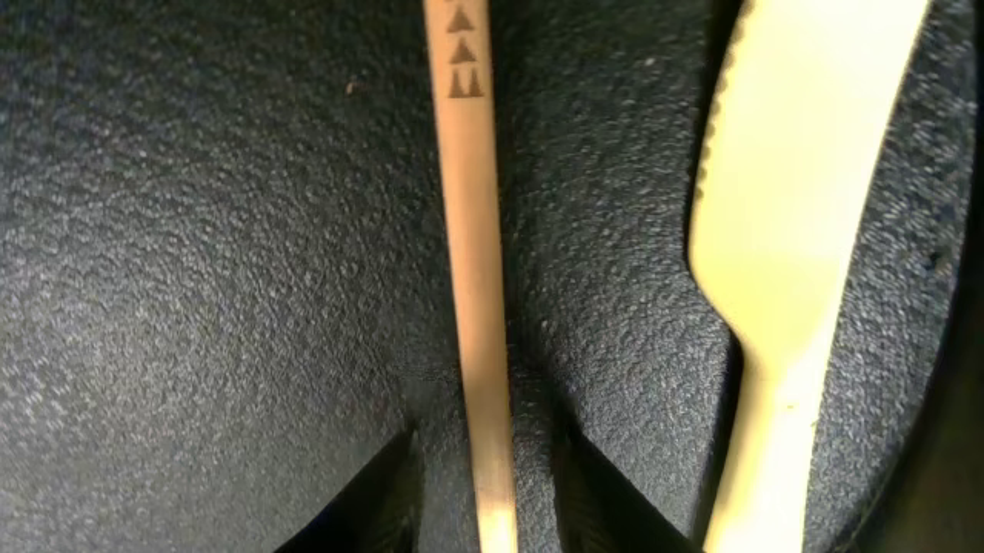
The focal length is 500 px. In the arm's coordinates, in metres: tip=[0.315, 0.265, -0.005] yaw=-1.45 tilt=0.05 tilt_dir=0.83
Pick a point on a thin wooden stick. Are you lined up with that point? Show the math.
Thin wooden stick: at (489, 412)
Going straight down, the gripper lands at: (486, 457)
Offset right in the image ≈ 0.000 m
Offset up in the image ≈ 0.012 m
Image right, in the arm's axes = (cos(yaw), sin(yaw)) = (cos(-1.45), sin(-1.45)) = (0.121, -0.993)
Image up, in the arm's axes = (-sin(yaw), cos(yaw)) = (0.993, 0.121)
Move = offset right × image right + offset up × image up = 0.000 × (0.121, -0.993) + 0.012 × (0.993, 0.121) = (0.012, 0.001) m
Goal = tip + move = (0.315, 0.265) + (0.012, 0.001) = (0.327, 0.266) m
Length of the move = √(0.012² + 0.001²) = 0.012 m
Lined up (within 0.02 m)? 0.012 < 0.02, so yes
